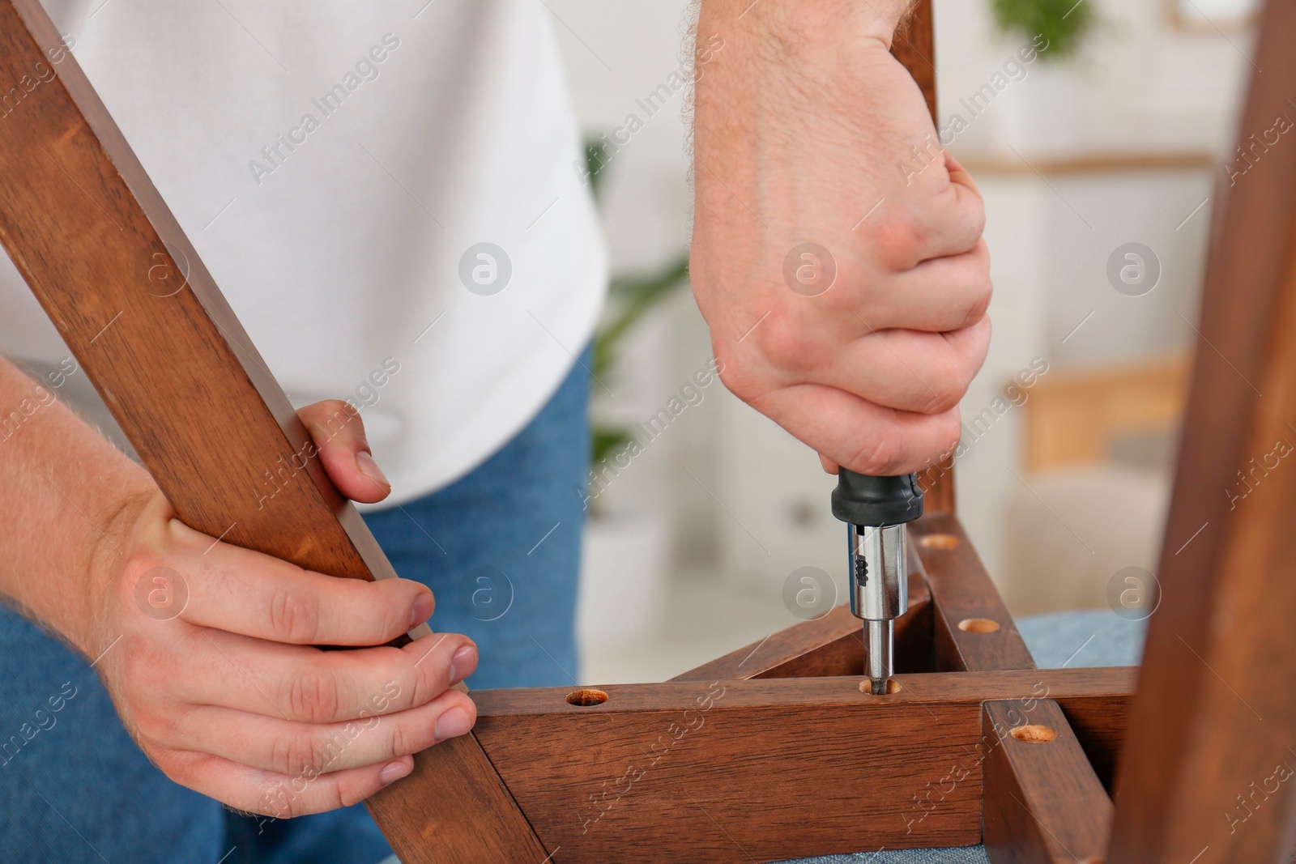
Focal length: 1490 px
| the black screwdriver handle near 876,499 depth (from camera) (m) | 0.515 |
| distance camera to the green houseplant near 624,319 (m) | 1.983 |
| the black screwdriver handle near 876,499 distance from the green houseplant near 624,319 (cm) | 148.2 |
